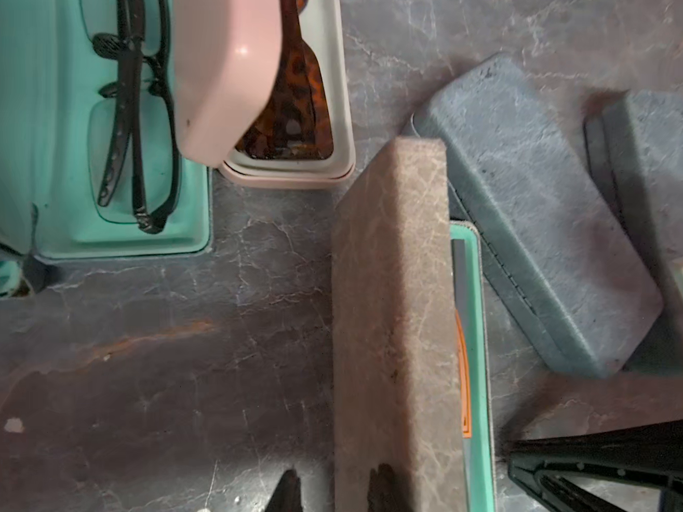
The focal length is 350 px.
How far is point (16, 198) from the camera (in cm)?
12.3
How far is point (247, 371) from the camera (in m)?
0.161
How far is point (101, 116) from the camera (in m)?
0.151
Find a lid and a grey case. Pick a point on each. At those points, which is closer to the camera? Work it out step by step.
Lid: at (225, 10), depth ~ 9.6 cm
Grey case: at (565, 272), depth ~ 17.8 cm
Comparison: 9.6 < 17.8
Closer to the camera: lid
